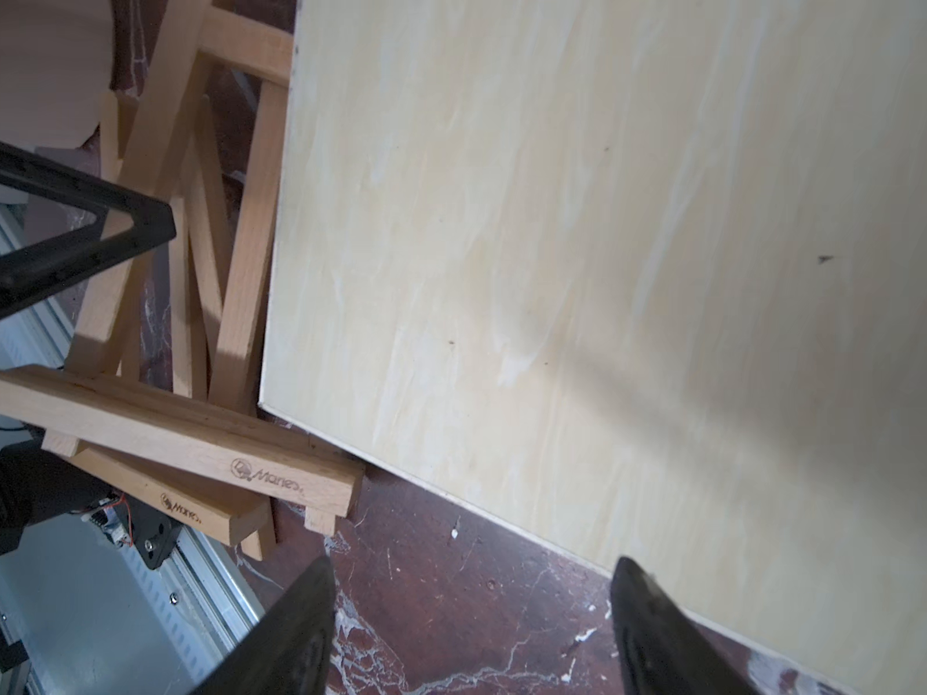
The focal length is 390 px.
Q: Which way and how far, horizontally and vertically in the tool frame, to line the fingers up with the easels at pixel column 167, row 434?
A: 6.0 inches to the left / 1.3 inches down
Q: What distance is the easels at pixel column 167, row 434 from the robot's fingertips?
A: 7.1 inches
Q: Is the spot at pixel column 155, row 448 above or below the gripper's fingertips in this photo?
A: above
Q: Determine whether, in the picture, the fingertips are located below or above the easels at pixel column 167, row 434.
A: below
